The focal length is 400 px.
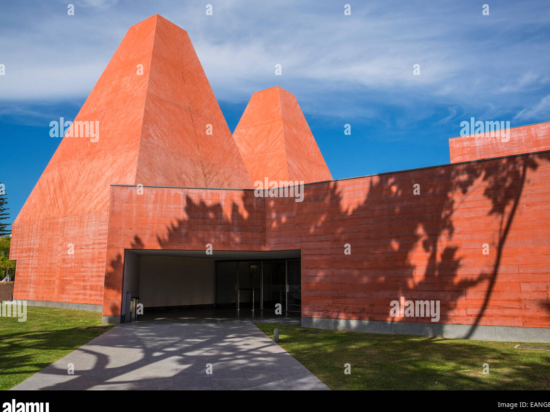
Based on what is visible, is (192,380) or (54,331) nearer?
(192,380)

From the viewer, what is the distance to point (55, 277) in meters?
24.7

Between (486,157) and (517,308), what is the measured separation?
14854 millimetres

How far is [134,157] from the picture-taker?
21.9 m

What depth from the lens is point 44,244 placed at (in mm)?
25885

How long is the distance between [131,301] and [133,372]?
30.5 ft

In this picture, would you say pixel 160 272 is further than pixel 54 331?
Yes

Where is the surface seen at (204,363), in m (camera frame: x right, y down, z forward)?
(-1.51, 3.42, 8.56)

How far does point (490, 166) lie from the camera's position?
39.5ft

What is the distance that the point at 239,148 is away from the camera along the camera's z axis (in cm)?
3638

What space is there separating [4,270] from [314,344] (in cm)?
4546

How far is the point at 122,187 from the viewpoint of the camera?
15.7 m

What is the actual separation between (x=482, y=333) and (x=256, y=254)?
9278mm

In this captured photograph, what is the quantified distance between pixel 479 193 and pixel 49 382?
11.9 meters

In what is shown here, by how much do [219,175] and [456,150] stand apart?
15234 millimetres

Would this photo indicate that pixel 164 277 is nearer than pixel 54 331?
No

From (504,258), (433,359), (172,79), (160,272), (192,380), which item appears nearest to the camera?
(192,380)

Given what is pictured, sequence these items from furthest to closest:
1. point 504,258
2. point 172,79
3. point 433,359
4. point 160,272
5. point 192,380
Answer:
point 172,79 → point 160,272 → point 504,258 → point 433,359 → point 192,380

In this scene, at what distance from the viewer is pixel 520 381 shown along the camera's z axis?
6.96 m

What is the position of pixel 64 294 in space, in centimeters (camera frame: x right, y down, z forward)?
(-1245, 526, 2354)

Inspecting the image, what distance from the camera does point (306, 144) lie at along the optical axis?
3796 cm

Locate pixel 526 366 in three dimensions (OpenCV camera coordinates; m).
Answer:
(5.17, 3.30, 8.09)

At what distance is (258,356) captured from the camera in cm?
943
